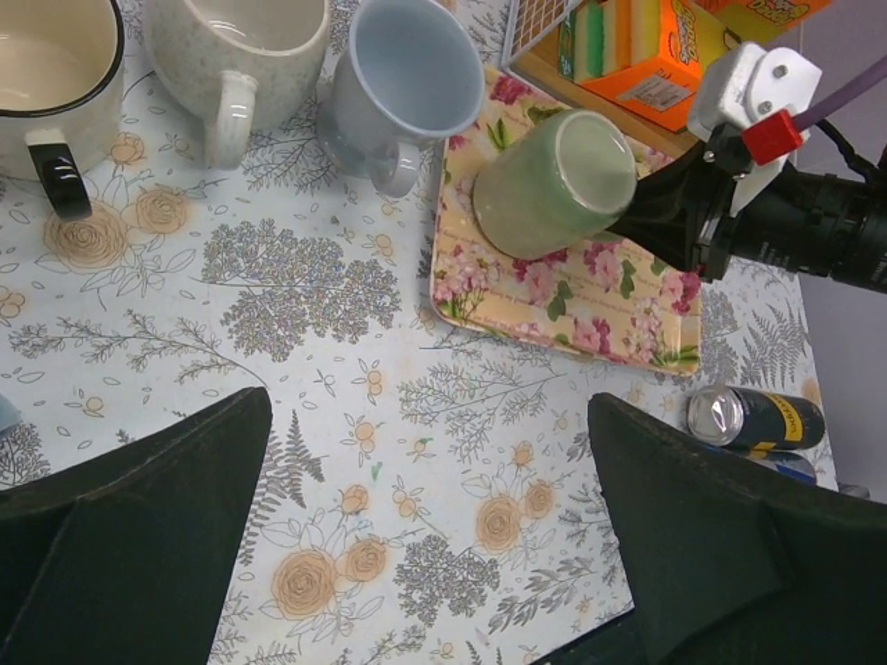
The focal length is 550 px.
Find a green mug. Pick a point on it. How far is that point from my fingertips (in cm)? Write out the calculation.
Where the fingertips would meet: at (427, 403), depth ~ 14.9 cm
Green mug: at (564, 180), depth ~ 34.1 cm
Ahead = object depth - fingertip depth = 34.1 - 14.9 = 19.2 cm
Right of the fingertips ~ 8.5 cm
Down from the fingertips ~ -11.7 cm
Total distance = sqrt(ahead**2 + right**2 + down**2) = sqrt(19.2**2 + 8.5**2 + (-11.7)**2) = 24.0 cm
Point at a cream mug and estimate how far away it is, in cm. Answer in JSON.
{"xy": [60, 47], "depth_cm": 28.7}
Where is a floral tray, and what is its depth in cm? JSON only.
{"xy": [607, 301], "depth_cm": 47.9}
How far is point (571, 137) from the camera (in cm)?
35.2
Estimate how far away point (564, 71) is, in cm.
47.2
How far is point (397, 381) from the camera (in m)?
0.38
